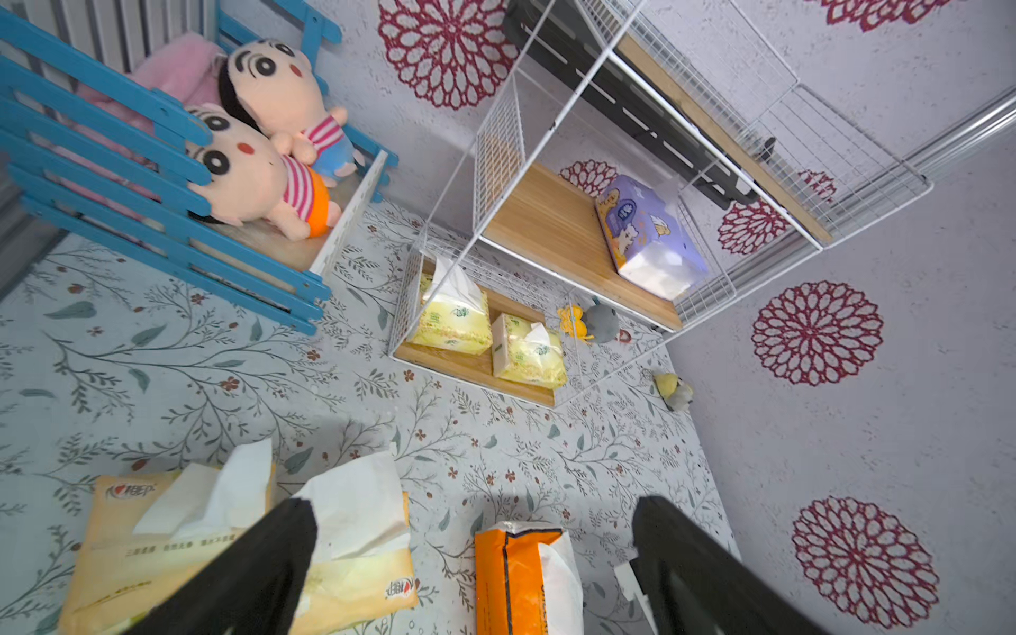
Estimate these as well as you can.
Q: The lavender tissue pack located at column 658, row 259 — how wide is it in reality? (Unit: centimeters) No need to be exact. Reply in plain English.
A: The span of the lavender tissue pack located at column 658, row 259 from edge to edge is 9 cm.
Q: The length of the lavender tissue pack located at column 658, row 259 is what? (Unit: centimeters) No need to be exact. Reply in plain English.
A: The span of the lavender tissue pack located at column 658, row 259 along its longest direction is 16 cm.
